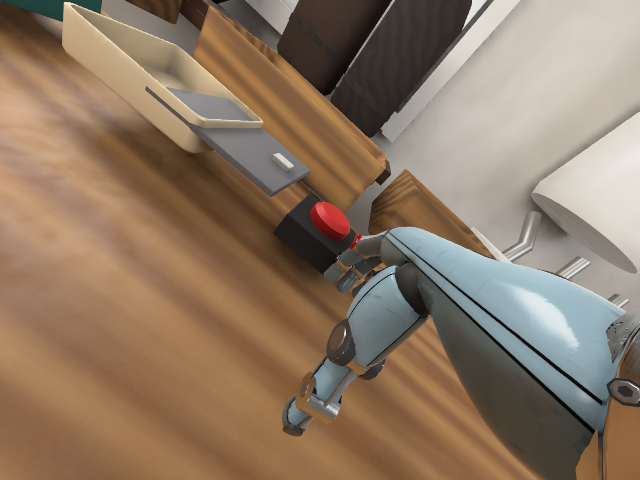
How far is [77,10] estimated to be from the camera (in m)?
0.20

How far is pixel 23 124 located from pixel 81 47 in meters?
0.09

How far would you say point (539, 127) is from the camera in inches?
38.88

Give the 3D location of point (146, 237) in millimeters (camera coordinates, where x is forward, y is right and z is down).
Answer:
(192, -148, -2)

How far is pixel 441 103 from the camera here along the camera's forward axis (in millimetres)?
1034

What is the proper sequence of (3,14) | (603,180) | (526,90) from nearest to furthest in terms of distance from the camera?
(3,14), (603,180), (526,90)

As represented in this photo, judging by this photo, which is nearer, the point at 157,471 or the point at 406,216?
the point at 157,471

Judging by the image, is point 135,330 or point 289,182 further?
point 289,182

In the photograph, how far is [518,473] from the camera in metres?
0.29

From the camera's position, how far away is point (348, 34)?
698 mm

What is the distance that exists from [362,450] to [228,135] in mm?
318

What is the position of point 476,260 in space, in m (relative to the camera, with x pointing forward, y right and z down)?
(0.077, 0.054, 0.007)

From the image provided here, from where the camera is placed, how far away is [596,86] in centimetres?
89.3

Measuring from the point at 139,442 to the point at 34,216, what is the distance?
0.528 ft

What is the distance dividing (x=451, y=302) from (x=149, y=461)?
165 mm

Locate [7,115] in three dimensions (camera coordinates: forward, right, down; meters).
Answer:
(0.186, -0.258, -0.103)

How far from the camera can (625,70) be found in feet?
2.81

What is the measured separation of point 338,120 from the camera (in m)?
0.67

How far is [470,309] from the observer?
0.203ft

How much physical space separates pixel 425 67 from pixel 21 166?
0.84m

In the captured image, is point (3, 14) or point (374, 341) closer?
point (374, 341)

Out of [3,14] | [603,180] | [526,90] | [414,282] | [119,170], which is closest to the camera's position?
[414,282]

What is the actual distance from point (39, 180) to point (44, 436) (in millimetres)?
172
